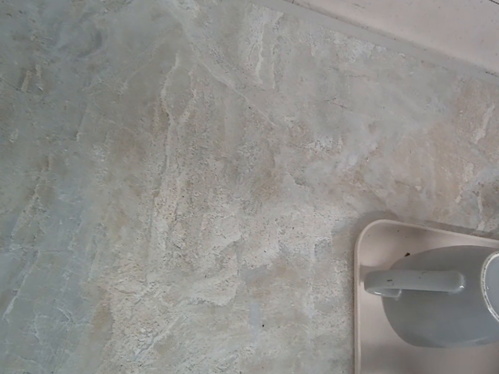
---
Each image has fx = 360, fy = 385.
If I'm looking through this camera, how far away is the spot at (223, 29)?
386 millimeters.
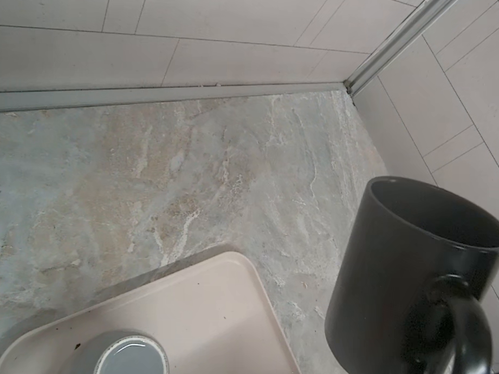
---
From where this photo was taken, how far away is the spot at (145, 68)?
524 millimeters.
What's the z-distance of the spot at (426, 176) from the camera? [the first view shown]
387 millimeters.
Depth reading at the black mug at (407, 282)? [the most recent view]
169 millimeters.
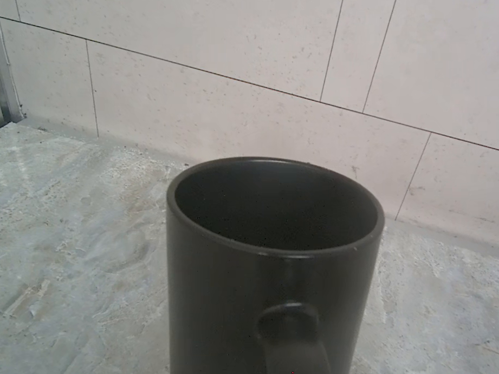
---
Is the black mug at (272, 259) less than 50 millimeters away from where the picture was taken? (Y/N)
N.
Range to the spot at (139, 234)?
264 millimeters.
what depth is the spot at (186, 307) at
120 millimeters.
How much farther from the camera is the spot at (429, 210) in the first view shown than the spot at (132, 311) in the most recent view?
158 millimeters.
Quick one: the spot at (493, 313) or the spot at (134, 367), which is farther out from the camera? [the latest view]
The spot at (493, 313).
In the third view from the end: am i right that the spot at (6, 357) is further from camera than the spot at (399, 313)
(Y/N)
N.
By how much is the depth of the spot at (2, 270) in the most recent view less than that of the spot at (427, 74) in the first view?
209 millimeters.
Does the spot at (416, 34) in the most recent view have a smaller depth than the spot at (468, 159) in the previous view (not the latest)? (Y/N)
Y.
